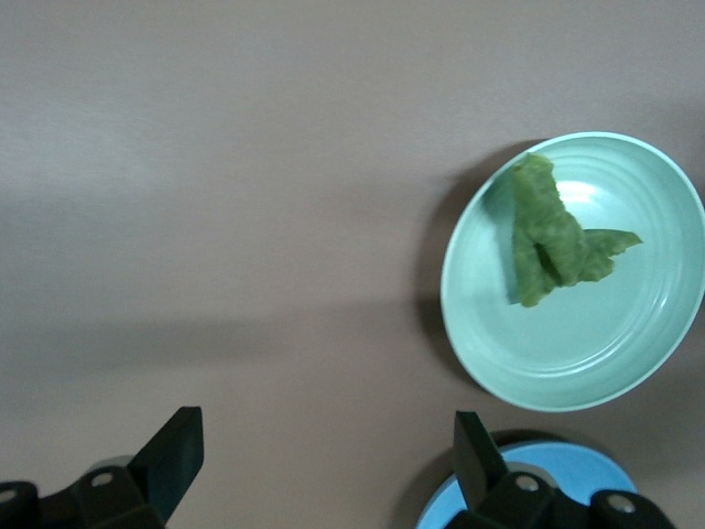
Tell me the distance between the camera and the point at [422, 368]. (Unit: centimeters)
32.3 centimetres
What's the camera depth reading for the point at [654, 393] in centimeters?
35.1 centimetres
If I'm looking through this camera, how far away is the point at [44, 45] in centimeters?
25.0 centimetres
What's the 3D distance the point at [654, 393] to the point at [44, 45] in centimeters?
50.2 centimetres
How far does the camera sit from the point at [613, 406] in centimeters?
34.9 centimetres
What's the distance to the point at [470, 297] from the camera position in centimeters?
30.4 centimetres
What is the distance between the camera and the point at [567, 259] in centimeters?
28.8 centimetres
